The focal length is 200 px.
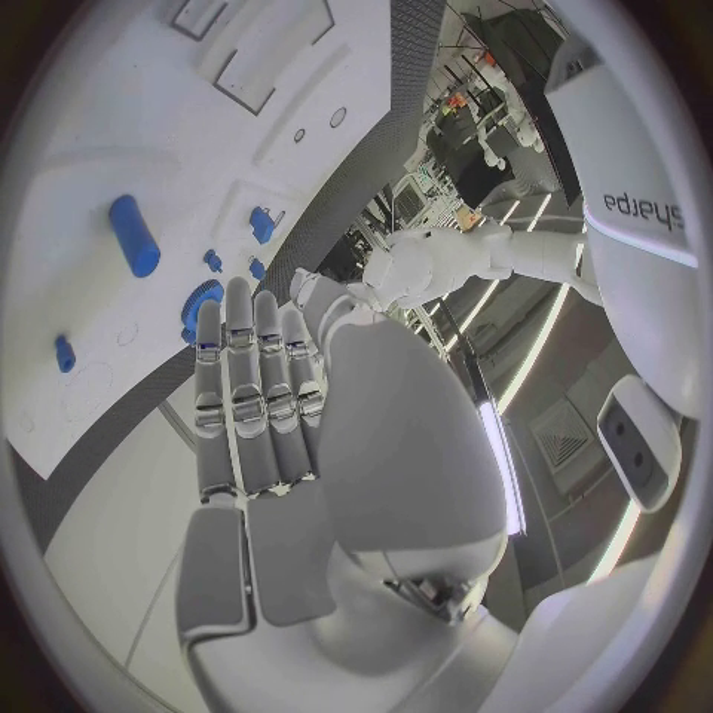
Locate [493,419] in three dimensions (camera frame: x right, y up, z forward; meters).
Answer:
(0.496, -0.173, 0.579)

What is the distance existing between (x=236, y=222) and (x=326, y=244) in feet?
1.510

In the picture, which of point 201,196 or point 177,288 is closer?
point 201,196

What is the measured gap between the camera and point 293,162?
0.172 metres

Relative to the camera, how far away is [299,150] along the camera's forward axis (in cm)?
16.2

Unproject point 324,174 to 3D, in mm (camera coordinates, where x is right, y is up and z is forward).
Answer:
(-36, 210, 245)

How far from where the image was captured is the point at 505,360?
272.2 cm

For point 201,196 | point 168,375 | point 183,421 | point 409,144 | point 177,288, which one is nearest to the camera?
point 201,196

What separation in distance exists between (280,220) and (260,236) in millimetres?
77

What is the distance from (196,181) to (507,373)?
11.776 ft

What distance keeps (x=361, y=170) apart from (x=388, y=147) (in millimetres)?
80

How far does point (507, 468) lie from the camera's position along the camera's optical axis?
19.15 inches

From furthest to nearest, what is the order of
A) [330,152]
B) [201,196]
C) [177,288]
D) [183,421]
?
[183,421]
[330,152]
[177,288]
[201,196]

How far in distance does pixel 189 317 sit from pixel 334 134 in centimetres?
24.4

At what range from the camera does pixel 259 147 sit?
12.4cm

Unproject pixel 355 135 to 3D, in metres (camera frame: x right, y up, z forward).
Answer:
(0.008, 0.239, 0.211)

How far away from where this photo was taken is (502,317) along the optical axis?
9.947ft

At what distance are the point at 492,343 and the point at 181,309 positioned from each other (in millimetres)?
4040

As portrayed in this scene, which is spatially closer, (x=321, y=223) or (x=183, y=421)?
(x=321, y=223)

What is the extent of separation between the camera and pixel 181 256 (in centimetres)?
13.8

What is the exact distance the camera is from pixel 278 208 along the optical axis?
0.220m

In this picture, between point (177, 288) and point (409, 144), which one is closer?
point (177, 288)

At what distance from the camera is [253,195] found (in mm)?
165
